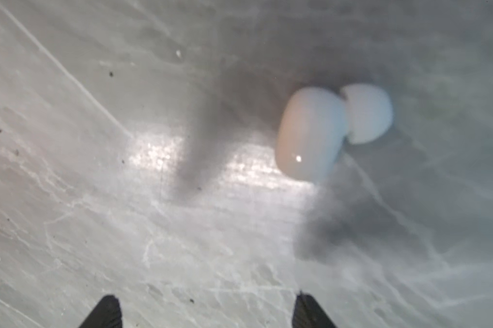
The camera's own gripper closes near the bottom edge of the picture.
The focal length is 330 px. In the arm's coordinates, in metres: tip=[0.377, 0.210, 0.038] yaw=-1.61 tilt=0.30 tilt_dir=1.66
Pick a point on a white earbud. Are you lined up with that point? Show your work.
White earbud: at (311, 134)
Where the gripper would land: (221, 248)
Gap right in the picture ~ 0.022 m
Gap up in the picture ~ 0.053 m
Picture right, in the arm's axes = (cos(yaw), sin(yaw)) = (cos(-1.61), sin(-1.61)) = (-0.039, -0.999)
Picture up, in the arm's axes = (-sin(yaw), cos(yaw)) = (0.999, -0.039)
Move = gap right * picture right + gap up * picture up = 0.022 * (-0.039, -0.999) + 0.053 * (0.999, -0.039) = (0.052, -0.024) m
Target = tip + move = (0.377, 0.210) + (0.052, -0.024) = (0.429, 0.186) m
Distance to move = sqrt(0.052**2 + (-0.024)**2) = 0.057 m
Lined up (within 0.02 m)? 0.057 >= 0.02, so no
